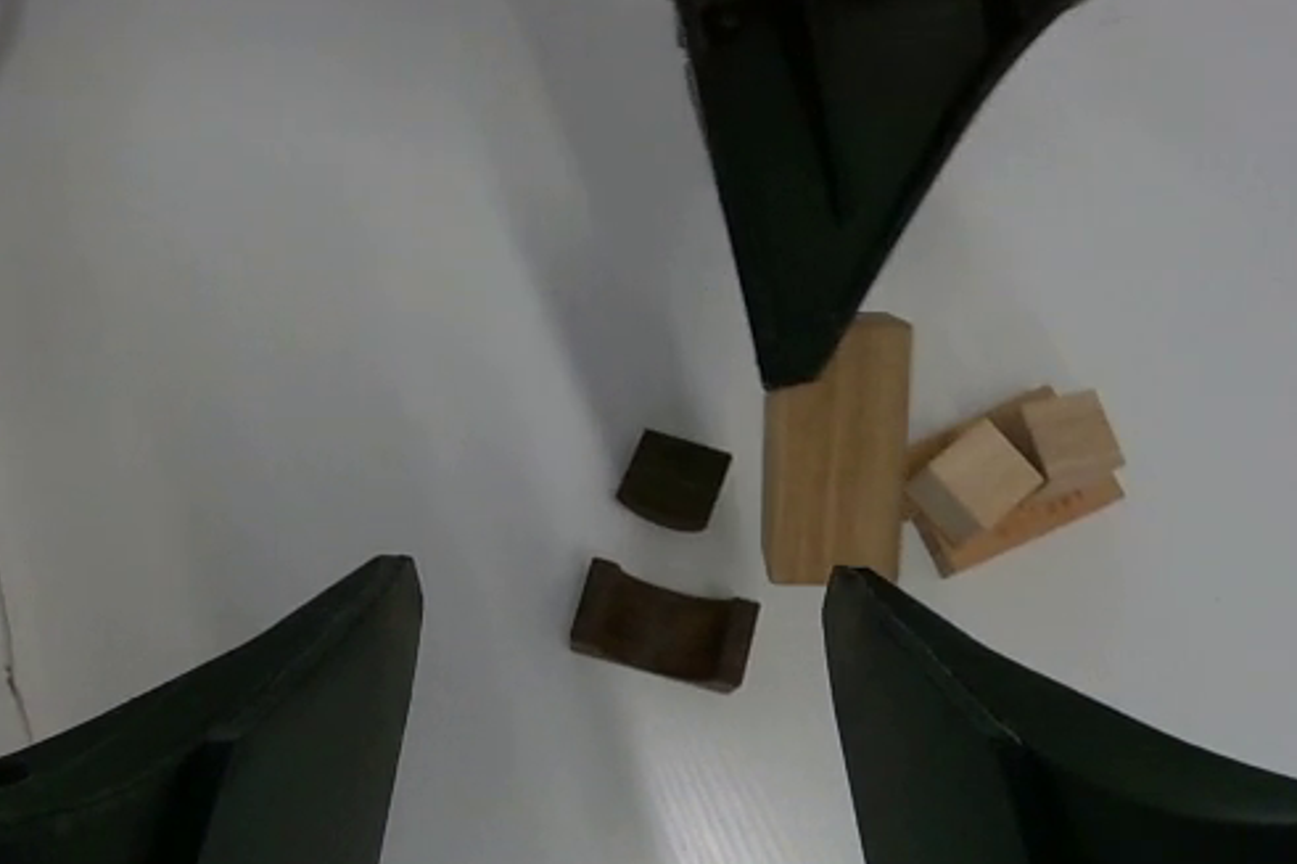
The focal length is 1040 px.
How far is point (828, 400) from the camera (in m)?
0.226
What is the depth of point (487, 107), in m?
0.446
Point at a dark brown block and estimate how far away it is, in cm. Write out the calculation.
Position in the image: (656, 630)
Edge pixels: (579, 603), (749, 651)
Size in pixels = sqrt((749 - 579)^2 + (651 - 603)^2) = 177 px
Actual size ≈ 5.9 cm
Distance from the camera = focal length * actual size / size in pixels = 1040 * 5.9 / 177 = 34.7 cm
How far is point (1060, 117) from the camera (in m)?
0.460
